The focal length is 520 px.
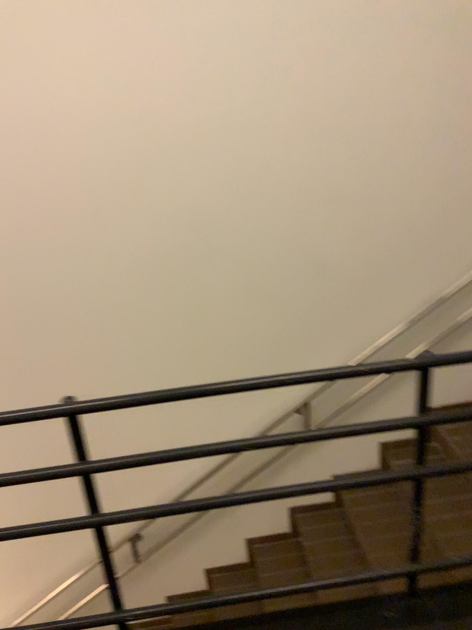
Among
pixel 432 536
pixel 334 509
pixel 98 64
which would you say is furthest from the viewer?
pixel 334 509

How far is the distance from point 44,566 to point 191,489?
102 centimetres

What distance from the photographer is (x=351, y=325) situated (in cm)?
270

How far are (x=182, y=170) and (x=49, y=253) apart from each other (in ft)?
2.35

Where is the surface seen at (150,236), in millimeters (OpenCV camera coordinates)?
(-391, -330, 2393)

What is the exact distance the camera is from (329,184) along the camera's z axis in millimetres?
2398

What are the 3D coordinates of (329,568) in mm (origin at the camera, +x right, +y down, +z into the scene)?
(495, 1364, 2730)

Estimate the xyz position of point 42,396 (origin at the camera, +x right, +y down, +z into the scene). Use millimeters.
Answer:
(-982, 447, 2646)

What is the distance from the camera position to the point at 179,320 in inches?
101

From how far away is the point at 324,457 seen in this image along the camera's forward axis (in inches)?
123

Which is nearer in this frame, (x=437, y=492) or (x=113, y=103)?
(x=113, y=103)

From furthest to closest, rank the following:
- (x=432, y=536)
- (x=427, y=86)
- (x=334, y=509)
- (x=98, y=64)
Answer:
(x=334, y=509), (x=432, y=536), (x=427, y=86), (x=98, y=64)

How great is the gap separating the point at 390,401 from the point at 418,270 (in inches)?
26.3

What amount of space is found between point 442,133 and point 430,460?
149 centimetres

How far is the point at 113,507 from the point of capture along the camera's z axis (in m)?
2.98

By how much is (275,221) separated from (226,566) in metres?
2.13

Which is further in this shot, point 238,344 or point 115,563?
point 115,563

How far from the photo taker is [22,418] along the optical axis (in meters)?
1.33

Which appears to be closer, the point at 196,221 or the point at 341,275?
the point at 196,221

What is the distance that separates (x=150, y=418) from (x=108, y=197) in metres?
1.19

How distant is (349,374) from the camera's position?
1.32 m

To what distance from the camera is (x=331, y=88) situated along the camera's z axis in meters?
2.23

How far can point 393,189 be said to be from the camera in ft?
8.02
